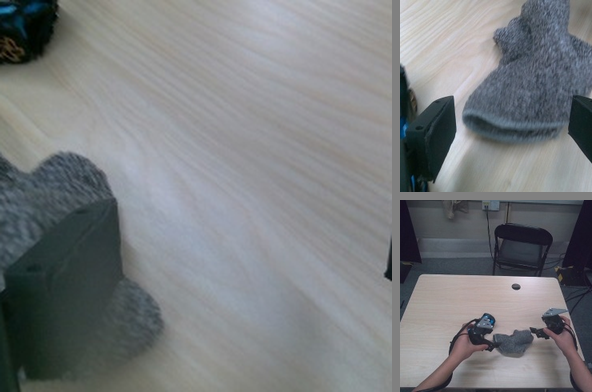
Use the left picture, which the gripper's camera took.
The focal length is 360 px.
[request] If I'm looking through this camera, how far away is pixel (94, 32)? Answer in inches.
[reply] 9.2 in or so.
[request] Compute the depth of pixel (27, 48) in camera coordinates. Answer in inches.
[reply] About 8.3 in.
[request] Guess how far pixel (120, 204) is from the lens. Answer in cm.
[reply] Pixel (120, 204) sits about 17.1 cm away.
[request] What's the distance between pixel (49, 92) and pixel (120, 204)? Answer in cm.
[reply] 8.8 cm
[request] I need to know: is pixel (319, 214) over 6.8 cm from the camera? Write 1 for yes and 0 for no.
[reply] 1
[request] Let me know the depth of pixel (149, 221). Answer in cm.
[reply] Around 16.6 cm.
